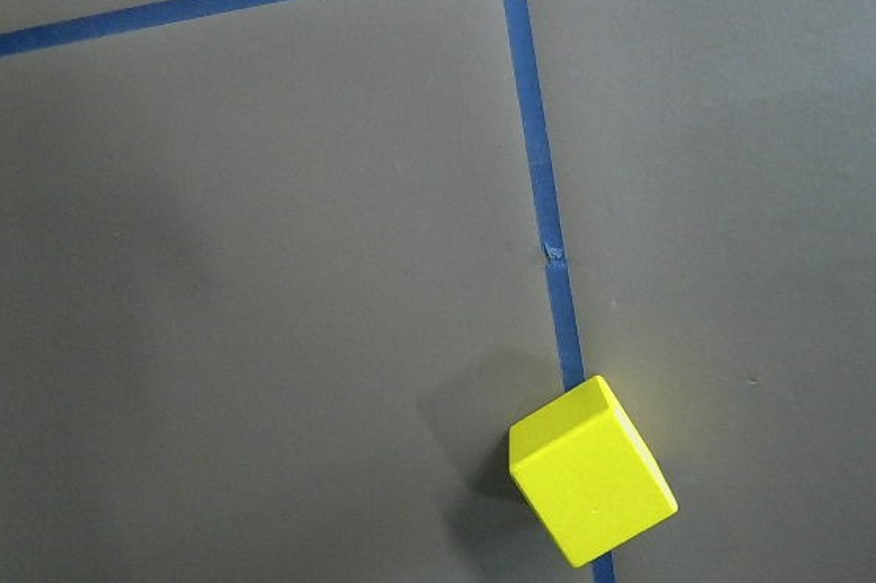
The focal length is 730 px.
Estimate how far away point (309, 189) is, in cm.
32.5
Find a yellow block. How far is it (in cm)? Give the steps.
Position in the image: (585, 469)
Edges: (545, 405), (626, 538)
Apparent size = √((626 − 545)² + (538 − 405)²) = 156 px
Real size ≈ 6.3 cm
Distance = focal length × real size ÷ apparent size = 730 × 6.3 ÷ 156 = 29.5 cm
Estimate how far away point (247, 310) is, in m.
0.333
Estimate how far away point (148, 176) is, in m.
0.328
